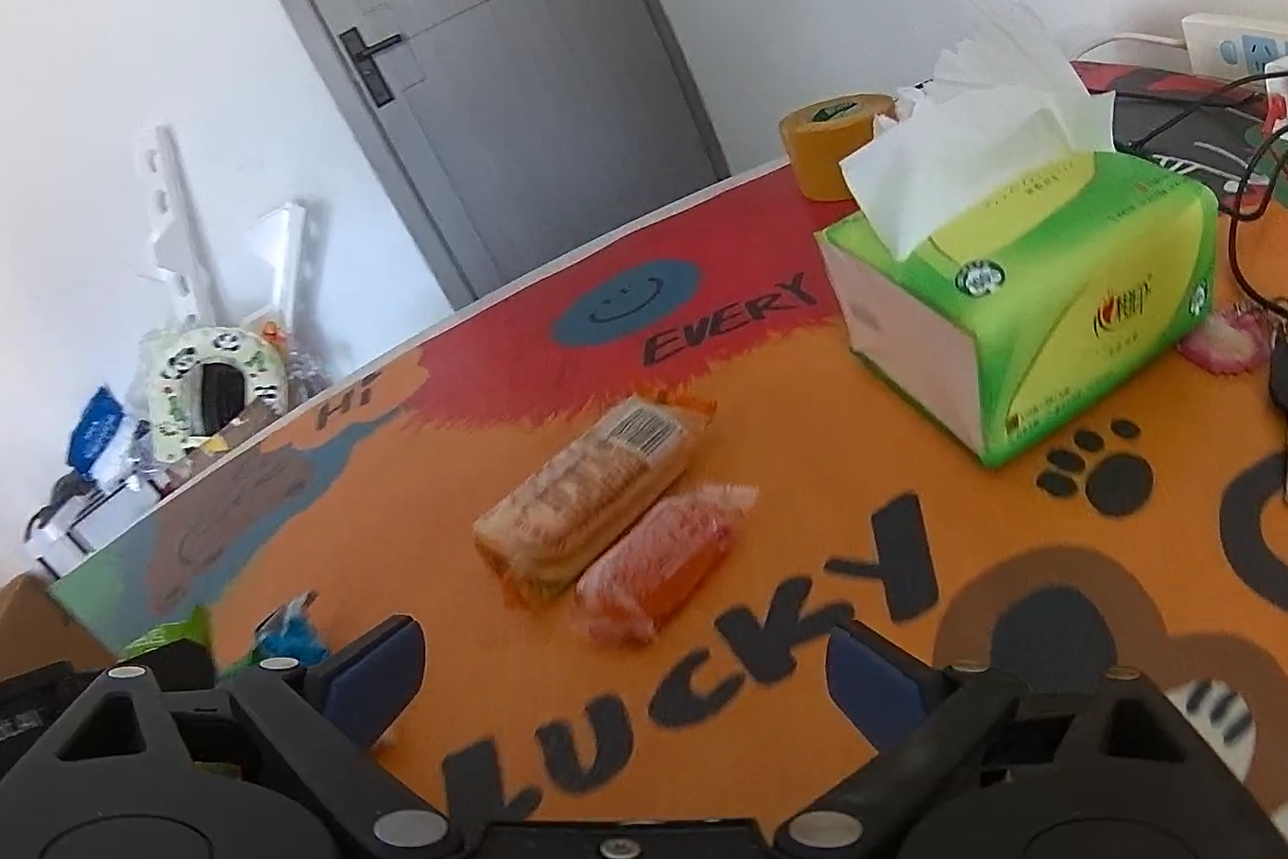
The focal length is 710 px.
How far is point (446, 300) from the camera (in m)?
1.896
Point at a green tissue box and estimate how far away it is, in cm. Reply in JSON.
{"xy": [1026, 297], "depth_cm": 17.4}
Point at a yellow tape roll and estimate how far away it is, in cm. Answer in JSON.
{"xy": [832, 136], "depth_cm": 38.8}
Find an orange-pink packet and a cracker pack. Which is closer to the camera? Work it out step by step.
Orange-pink packet: at (658, 561), depth ≈ 21.8 cm
Cracker pack: at (596, 486), depth ≈ 25.1 cm
Compare the depths: 21.8 < 25.1
Closer to the camera: orange-pink packet
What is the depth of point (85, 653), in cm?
25.8
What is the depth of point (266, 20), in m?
1.377
